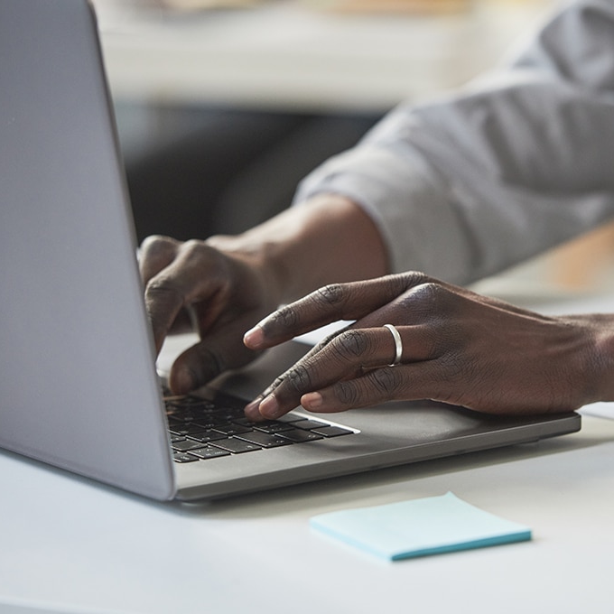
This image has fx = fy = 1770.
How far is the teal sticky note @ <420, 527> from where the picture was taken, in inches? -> 31.2 in
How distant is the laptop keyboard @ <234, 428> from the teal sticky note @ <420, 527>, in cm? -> 14.2 cm
